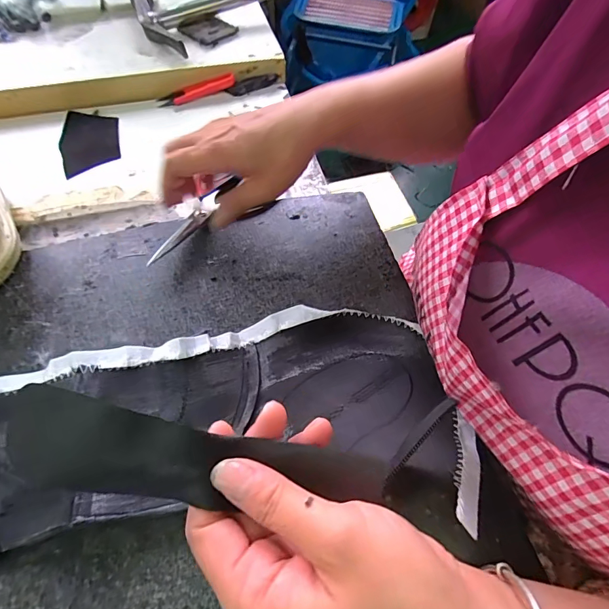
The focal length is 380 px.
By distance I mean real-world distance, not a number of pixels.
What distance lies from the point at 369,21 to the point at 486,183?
1.411m

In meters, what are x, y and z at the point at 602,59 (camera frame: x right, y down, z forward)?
(0.134, -0.110, 0.171)

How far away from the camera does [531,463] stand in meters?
0.205

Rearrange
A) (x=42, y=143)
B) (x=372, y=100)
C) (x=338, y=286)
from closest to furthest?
(x=372, y=100) → (x=338, y=286) → (x=42, y=143)

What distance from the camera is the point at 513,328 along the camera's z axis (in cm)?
21.5

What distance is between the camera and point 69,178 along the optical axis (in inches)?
17.18

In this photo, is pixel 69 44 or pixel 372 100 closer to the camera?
pixel 372 100

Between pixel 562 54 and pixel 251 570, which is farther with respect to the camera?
pixel 562 54

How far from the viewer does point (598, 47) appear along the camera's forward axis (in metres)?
0.171

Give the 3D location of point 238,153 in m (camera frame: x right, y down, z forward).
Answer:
(-0.052, -0.117, 0.300)

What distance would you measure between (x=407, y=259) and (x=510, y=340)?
0.260 metres

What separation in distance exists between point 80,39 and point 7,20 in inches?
3.61

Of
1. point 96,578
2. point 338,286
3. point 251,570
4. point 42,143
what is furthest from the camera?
point 42,143

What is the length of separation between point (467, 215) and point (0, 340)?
1.224 ft

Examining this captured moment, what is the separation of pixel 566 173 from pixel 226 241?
28.4cm

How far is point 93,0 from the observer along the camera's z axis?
0.549 m

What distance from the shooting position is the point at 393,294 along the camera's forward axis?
358 millimetres

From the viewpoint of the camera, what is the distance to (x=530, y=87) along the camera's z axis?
201 millimetres

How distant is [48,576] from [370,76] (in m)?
0.432

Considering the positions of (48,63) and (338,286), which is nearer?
(338,286)

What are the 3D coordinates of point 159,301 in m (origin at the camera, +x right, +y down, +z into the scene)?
(-0.130, -0.003, 0.345)

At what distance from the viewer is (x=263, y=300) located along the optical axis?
0.350 metres

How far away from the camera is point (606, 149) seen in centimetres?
16.6
